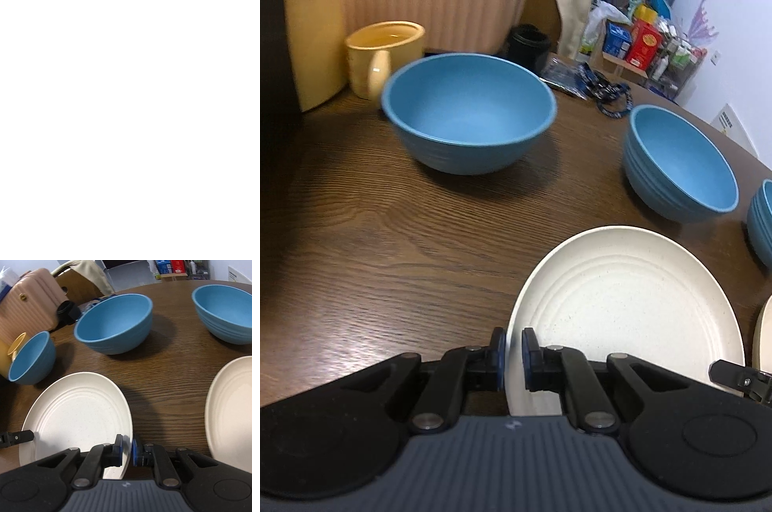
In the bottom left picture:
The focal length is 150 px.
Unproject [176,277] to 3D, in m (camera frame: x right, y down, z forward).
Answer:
(0.551, -1.244, 1.311)

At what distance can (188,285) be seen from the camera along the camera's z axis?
0.366 meters

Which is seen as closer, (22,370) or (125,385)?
(125,385)

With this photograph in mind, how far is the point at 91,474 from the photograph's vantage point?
0.189 ft

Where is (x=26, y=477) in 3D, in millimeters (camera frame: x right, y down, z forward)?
(-44, 38, 46)

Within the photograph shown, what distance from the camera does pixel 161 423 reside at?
0.197 m

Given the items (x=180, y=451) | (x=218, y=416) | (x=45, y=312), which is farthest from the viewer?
(x=45, y=312)

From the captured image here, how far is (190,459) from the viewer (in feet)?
0.228

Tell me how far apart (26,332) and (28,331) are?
0.011 metres

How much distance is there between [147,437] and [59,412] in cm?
13.0

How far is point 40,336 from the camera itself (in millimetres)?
343

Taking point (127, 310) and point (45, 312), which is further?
point (45, 312)

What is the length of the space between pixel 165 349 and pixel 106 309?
15.9 cm

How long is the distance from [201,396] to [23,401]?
0.410m

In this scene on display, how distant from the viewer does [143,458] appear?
88 mm

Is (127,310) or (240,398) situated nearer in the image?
(240,398)

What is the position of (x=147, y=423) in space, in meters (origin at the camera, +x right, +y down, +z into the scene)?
(0.030, 0.051, 0.205)

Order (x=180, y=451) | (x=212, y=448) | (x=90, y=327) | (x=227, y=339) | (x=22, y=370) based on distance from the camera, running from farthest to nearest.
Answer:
(x=22, y=370) → (x=90, y=327) → (x=227, y=339) → (x=212, y=448) → (x=180, y=451)

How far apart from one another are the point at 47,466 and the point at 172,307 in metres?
0.382

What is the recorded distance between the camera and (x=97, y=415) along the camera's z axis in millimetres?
180

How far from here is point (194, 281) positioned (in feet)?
1.225

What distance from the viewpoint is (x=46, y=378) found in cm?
34.1

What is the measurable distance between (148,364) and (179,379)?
0.060 metres
